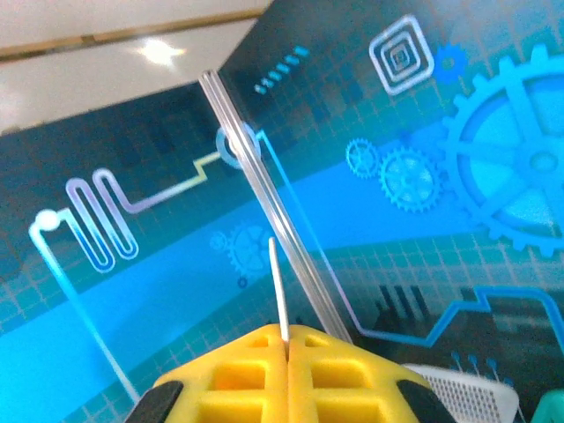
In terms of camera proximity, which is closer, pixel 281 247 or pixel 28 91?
pixel 281 247

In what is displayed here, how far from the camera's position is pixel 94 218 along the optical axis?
71.7 centimetres

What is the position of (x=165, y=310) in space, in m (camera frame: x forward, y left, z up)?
(0.765, 0.263, -0.213)

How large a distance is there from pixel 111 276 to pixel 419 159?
0.646m

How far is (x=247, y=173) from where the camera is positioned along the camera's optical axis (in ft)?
3.010

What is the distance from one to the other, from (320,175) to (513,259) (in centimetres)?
40.1

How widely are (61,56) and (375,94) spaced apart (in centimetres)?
253.3

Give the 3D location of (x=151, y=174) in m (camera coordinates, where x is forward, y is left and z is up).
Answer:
(0.791, 0.304, 0.094)

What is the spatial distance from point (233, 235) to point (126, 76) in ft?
7.289

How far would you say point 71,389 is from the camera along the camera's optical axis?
653 millimetres

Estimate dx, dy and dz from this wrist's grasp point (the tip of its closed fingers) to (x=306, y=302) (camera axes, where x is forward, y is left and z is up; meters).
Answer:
(0.869, -0.063, -0.209)

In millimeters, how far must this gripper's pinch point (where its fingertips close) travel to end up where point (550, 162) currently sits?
507

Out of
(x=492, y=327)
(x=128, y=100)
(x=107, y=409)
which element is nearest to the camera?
(x=492, y=327)

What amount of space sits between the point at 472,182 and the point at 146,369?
72.3 cm

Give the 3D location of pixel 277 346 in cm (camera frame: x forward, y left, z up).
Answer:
(7.9, 0.1, -3.0)

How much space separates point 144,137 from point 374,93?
1.709 feet

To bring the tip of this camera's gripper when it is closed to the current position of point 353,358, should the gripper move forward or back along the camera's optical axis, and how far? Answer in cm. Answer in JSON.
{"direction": "back", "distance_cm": 2.1}

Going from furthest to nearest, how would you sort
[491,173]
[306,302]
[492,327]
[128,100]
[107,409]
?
[306,302] → [128,100] → [107,409] → [492,327] → [491,173]

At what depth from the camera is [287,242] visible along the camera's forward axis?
941 millimetres

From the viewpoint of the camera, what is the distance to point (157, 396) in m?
0.060

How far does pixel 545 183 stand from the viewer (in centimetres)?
46.1

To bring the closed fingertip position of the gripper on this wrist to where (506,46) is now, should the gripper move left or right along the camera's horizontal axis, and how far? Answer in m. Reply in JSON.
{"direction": "right", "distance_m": 0.277}

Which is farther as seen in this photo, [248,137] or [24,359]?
[248,137]

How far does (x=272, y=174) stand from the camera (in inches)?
35.81

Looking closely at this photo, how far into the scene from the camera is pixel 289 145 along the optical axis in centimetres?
81.0

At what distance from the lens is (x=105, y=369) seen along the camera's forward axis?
2.256ft
